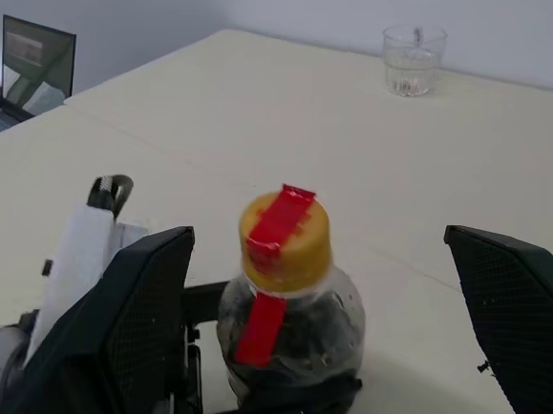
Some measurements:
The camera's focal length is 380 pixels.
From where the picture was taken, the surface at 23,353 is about 5.0in away.
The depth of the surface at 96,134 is 20.4in.
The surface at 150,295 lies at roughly 2.9in from the camera.
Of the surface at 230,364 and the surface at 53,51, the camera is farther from the surface at 53,51.
